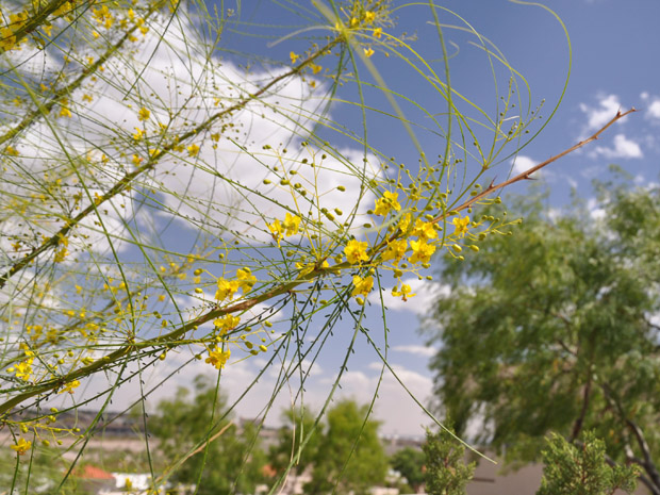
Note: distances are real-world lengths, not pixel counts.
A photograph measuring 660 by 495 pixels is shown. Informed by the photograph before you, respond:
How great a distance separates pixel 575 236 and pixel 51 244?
6.14 m

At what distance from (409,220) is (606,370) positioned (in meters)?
5.65

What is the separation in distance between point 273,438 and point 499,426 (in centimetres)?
867

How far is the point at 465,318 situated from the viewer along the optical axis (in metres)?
6.01

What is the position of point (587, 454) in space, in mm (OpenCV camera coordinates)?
(1169, 938, 2376)

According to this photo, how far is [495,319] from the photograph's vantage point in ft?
18.4

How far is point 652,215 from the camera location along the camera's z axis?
5.79 m

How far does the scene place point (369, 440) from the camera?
12611mm

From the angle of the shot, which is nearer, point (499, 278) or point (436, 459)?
point (436, 459)

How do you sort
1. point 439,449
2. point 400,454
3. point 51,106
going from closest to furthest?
point 51,106 < point 439,449 < point 400,454

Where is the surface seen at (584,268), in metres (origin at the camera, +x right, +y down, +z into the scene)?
(2.78, 0.23, 5.70)

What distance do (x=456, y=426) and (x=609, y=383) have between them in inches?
65.5

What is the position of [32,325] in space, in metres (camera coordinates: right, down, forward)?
(-0.75, 0.20, 1.34)

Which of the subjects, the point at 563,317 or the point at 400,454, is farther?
the point at 400,454

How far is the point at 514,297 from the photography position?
5.64 meters

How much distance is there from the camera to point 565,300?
5.68 meters

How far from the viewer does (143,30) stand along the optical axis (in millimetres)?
1508

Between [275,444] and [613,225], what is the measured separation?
955 centimetres

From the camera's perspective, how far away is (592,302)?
5246 millimetres

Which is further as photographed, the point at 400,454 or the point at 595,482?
the point at 400,454

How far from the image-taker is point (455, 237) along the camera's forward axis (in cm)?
66

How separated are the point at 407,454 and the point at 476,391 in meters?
20.7

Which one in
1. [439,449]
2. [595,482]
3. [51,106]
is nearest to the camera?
[51,106]
